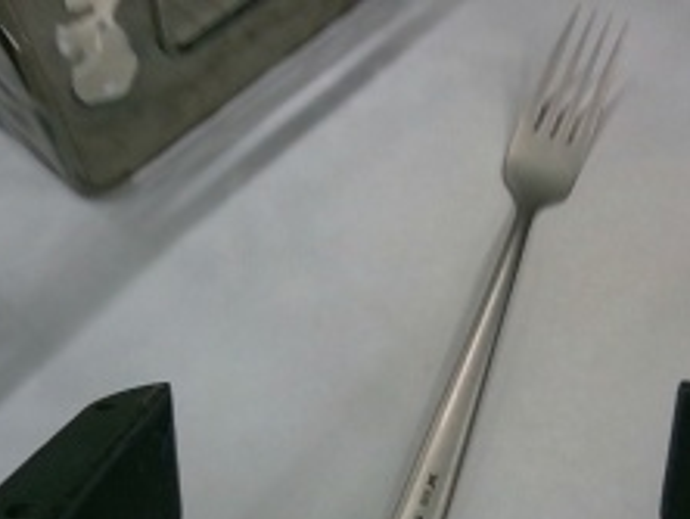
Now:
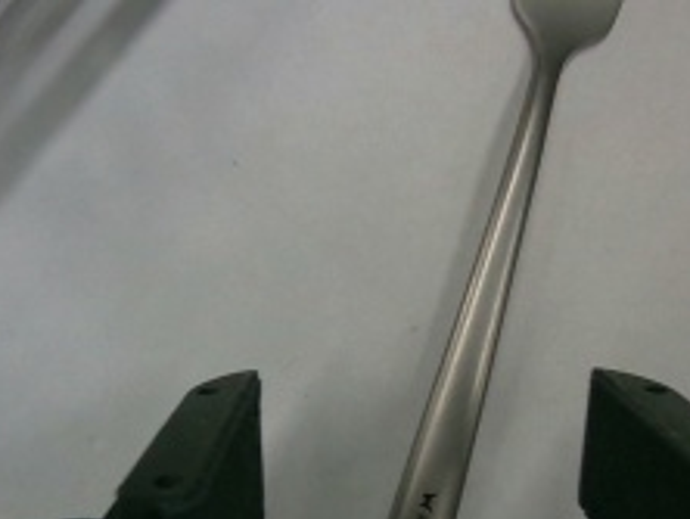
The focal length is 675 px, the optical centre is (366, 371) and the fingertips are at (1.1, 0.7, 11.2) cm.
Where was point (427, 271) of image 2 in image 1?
[438, 330]
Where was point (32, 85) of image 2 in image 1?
[187, 195]
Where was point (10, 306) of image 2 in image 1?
[150, 325]
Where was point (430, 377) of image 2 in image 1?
[437, 397]
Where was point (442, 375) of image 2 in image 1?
[447, 395]
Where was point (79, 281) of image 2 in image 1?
[198, 315]
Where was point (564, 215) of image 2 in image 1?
[535, 305]
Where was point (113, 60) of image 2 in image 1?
[241, 185]
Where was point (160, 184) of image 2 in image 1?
[261, 261]
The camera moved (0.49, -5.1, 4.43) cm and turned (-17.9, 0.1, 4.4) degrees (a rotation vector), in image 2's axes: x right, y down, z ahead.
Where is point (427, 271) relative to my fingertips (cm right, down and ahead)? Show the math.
In image 1: (438, 330)
Lens distortion: small
Without the rotation = (438, 330) rotated by (17.9, -0.1, -4.4) degrees = (430, 101)
Parallax in y = 101 − 271 = -170 px
Pixels from centre = 101 − 371 = -270 px
Depth = (focal length × move down − pixels from centre × move ahead) ÷ parallax = (675 × (-5.1) − (-270) × 4.43) ÷ (-170) = (-3442.5 − (-1196.1)) ÷ (-170) = -2246.4 ÷ (-170) = 13.2 cm
Right of the camera = (x − centre x) × depth ÷ focal length = (427 − 366) × 13.2 ÷ 675 = 1.2 cm
Down from the camera = (y − centre y) × depth ÷ focal length = (271 − 371) × 13.2 ÷ 675 = -2.0 cm
Offset = (right, down, depth) − fingertips = (1.2, -2.0, 13.2) − (1.1, 0.7, 11.2) = (0.1, -2.7, 2.0) cm
Between the fingers? no
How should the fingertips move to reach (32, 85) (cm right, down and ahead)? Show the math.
In image 1: (187, 195)
Lens distortion: small
Without the rotation = (187, 195) rotated by (17.9, -0.1, -4.4) degrees = (136, -42)
Parallax in y = -42 − 85 = -127 px
Pixels from centre = -42 − 371 = -413 px
Depth = (focal length × move down − pixels from centre × move ahead) ÷ parallax = (675 × (-5.1) − (-413) × 4.43) ÷ (-127) = (-3442.5 − (-1829.59)) ÷ (-127) = -1612.91 ÷ (-127) = 12.7 cm
Right of the camera = (x − centre x) × depth ÷ focal length = (32 − 366) × 12.7 ÷ 675 = -6.3 cm
Down from the camera = (y − centre y) × depth ÷ focal length = (85 − 371) × 12.7 ÷ 675 = -5.4 cm
Offset = (right, down, depth) − fingertips = (-6.3, -5.4, 12.7) − (1.1, 0.7, 11.2) = (-7.4, -6.1, 1.5) cm
Between the fingers? no
